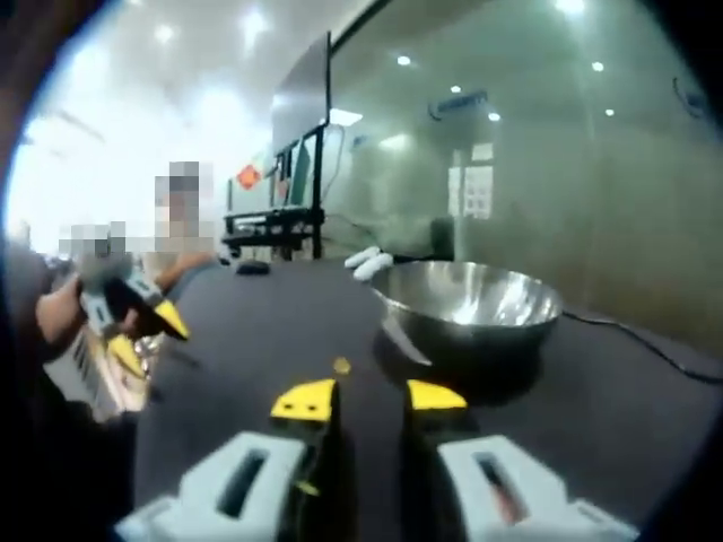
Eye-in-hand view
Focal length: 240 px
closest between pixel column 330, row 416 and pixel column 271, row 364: pixel column 330, row 416
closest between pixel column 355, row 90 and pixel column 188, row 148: pixel column 355, row 90
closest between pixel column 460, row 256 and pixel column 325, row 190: pixel column 460, row 256
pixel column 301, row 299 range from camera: 0.417 m
